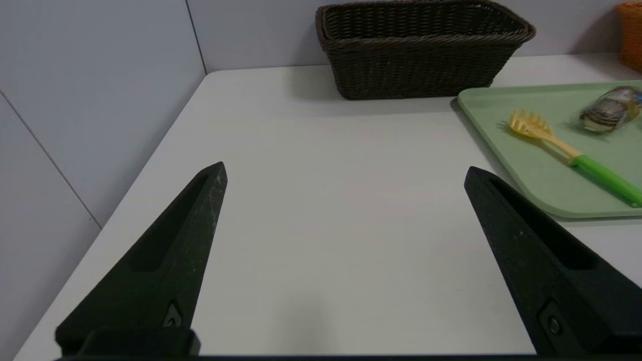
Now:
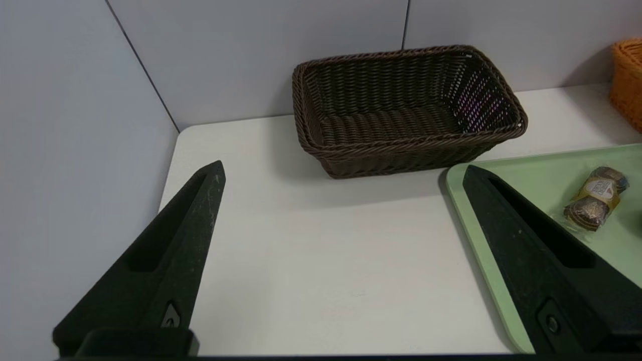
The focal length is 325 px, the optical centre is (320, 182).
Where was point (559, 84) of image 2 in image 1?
[568, 51]
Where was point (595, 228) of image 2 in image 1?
[613, 124]
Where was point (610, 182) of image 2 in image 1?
[625, 90]
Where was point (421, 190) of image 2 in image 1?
[435, 108]
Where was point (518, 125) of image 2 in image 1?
[528, 31]
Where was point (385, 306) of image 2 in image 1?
[397, 178]
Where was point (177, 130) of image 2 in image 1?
[205, 72]
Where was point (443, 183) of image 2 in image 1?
[455, 104]
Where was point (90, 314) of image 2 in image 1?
on the gripper
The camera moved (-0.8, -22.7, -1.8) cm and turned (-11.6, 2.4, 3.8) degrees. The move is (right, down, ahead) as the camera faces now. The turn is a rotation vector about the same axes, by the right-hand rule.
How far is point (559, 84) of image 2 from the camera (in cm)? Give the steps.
Same point in image 1: (568, 51)
Lens distortion: small
With the camera's turn undone = (568, 51) rotated by (11.6, -2.4, -3.8) degrees = (562, -46)
Parallax in y = -46 − 84 = -130 px
Pixels from centre = -46 − 182 = -228 px
Depth = (focal length × move down − pixels from centre × move ahead) ÷ parallax = (325 × (-22.7) − (-228) × (-1.8)) ÷ (-130) = (-7377.5 − 410.4) ÷ (-130) = -7787.9 ÷ (-130) = 59.9 cm
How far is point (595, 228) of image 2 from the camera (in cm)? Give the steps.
Same point in image 1: (613, 124)
Lens distortion: small
With the camera's turn undone = (613, 124) rotated by (11.6, -2.4, -3.8) degrees = (600, 36)
Parallax in y = 36 − 228 = -192 px
Pixels from centre = 36 − 182 = -146 px
Depth = (focal length × move down − pixels from centre × move ahead) ÷ parallax = (325 × (-22.7) − (-146) × (-1.8)) ÷ (-192) = (-7377.5 − 262.8) ÷ (-192) = -7640.3 ÷ (-192) = 39.8 cm
